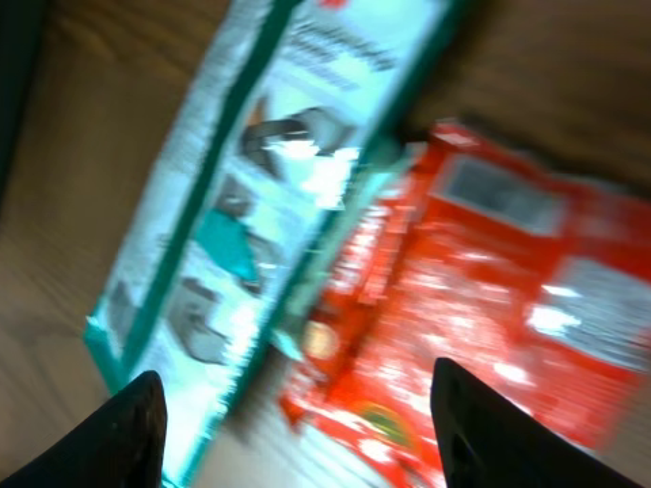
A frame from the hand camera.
### The surface at 647,111 from the surface at 360,65, distance, in inches?
4 inches

### For this image, determine the depth of the surface at 647,111. Use inches.
7 inches

### Find the distance between the surface at 88,248 and the surface at 610,282. Use inches.
11 inches

### Which of these is closer to the viewer: the surface at 529,168 or the surface at 88,248?
The surface at 529,168

### Say the depth of the surface at 610,282. Use inches.
6 inches

### Does the gap between the lens and the surface at 221,258 exceed 15 inches?
No

### Please tell me the depth of the surface at 360,65 as seen from the camera. Use inches.
6 inches

